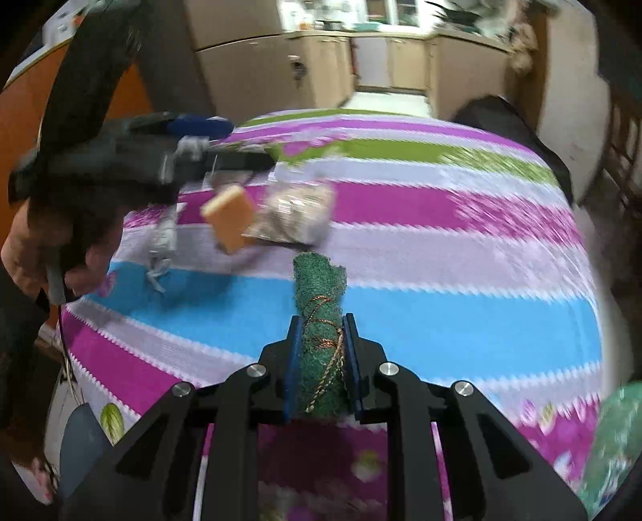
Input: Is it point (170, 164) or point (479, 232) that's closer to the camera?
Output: point (170, 164)
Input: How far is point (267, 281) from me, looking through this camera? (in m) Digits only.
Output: 0.184
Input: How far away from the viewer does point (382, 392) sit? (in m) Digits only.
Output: 0.069
